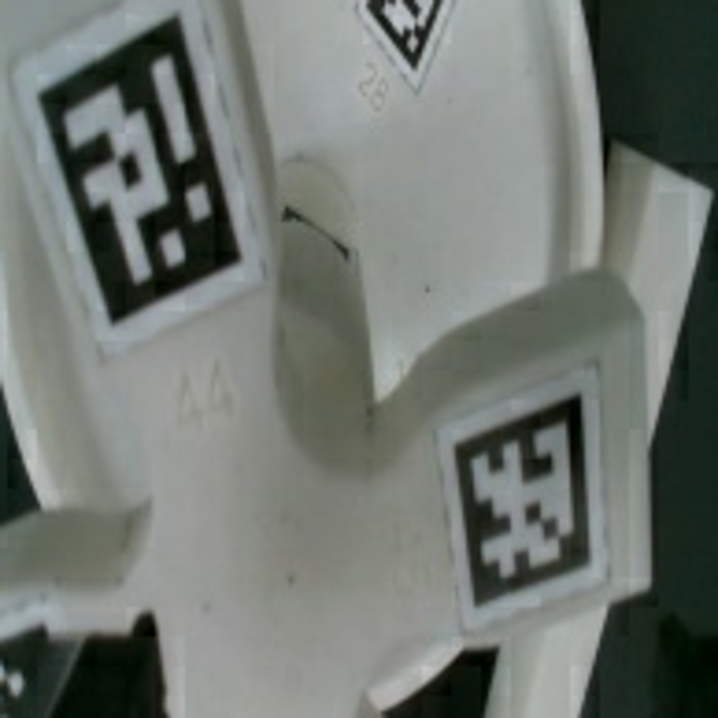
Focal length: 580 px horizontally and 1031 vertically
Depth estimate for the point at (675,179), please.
18.2 cm

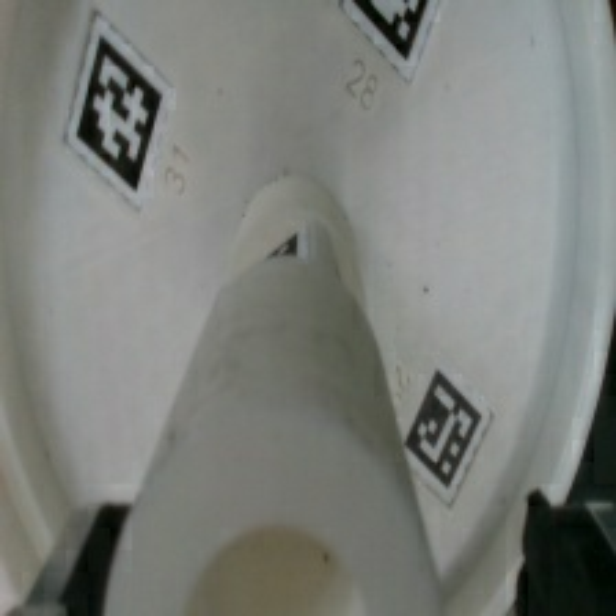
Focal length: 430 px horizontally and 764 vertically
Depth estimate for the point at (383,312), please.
15.0 cm

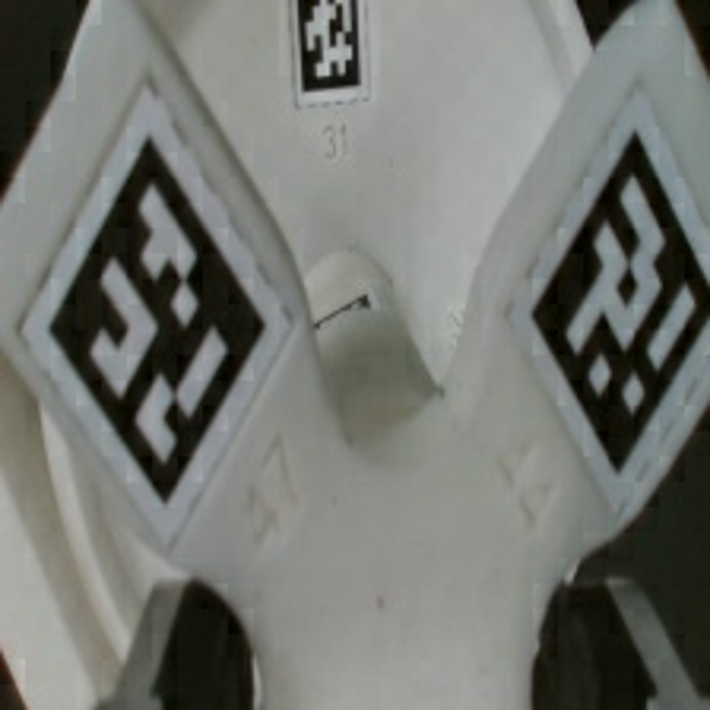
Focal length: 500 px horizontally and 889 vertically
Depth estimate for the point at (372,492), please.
7.1 cm

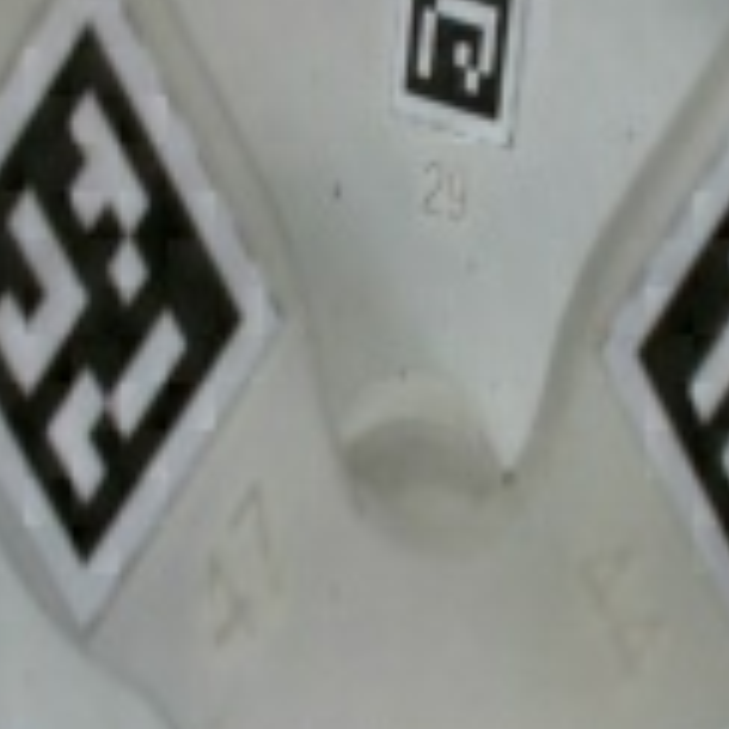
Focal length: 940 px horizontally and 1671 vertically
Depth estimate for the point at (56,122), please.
8.3 cm

